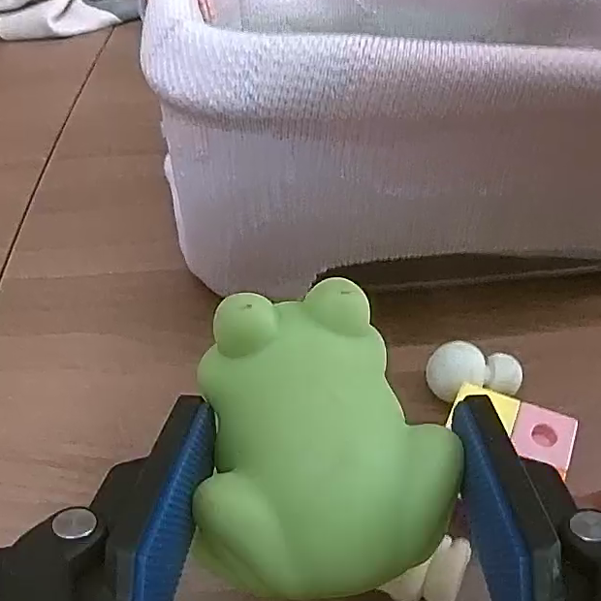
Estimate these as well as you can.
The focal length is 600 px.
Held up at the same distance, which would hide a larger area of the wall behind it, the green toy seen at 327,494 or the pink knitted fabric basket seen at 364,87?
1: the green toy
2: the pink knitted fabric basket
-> 2
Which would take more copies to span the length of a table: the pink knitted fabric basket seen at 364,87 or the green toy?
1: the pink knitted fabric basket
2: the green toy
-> 2
